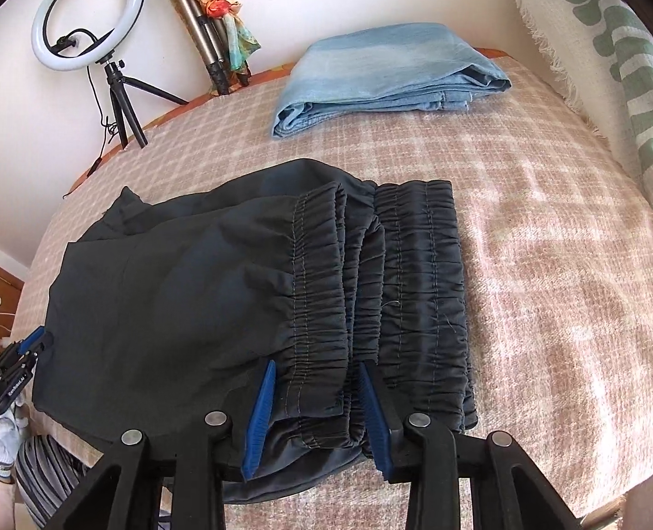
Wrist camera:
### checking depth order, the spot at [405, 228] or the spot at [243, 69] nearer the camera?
That would be the spot at [405, 228].

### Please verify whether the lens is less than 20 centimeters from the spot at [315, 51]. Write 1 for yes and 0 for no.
0

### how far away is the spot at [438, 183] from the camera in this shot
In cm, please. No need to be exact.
That's 15 centimeters.

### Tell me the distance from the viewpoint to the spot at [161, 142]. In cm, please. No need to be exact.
The depth is 40 centimeters.

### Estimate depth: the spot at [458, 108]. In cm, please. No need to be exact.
24 centimeters from the camera.

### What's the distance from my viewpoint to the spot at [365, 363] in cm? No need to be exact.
It's about 11 centimeters away.

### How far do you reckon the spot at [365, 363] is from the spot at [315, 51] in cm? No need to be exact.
About 42 centimeters.

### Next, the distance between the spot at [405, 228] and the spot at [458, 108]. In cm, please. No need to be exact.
20 centimeters

